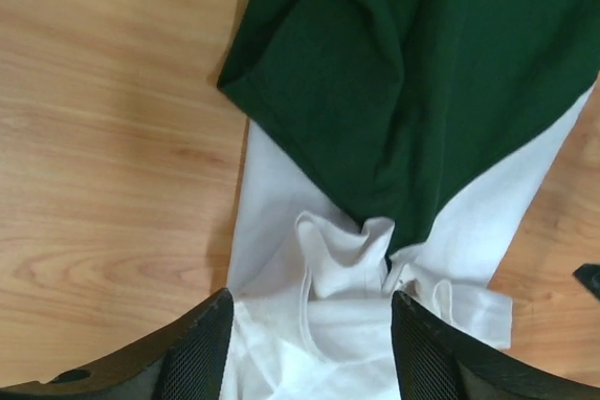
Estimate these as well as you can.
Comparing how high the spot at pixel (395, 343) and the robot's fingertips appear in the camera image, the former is lower.
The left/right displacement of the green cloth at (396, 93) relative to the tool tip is 4.5 centimeters right.
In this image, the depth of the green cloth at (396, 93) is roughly 21.8 centimeters.
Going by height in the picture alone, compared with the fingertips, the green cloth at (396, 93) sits higher.
